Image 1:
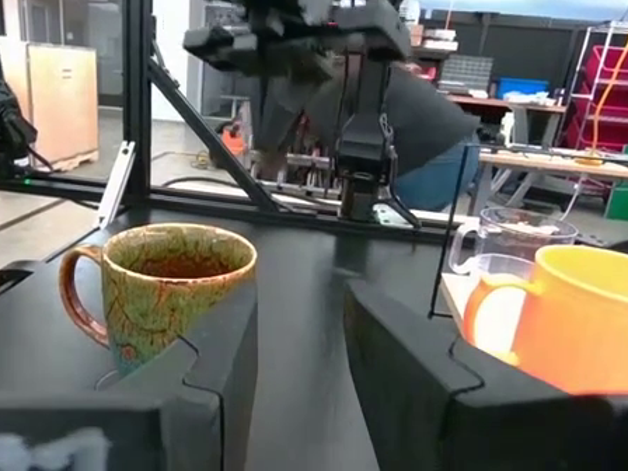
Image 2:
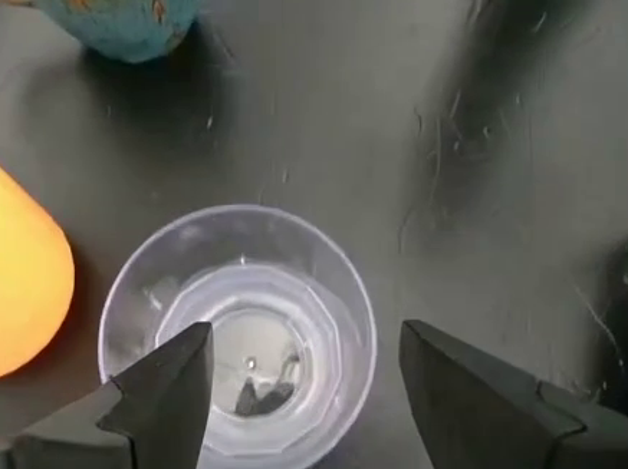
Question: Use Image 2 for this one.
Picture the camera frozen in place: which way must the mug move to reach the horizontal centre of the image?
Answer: right

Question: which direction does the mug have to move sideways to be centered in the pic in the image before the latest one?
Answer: left

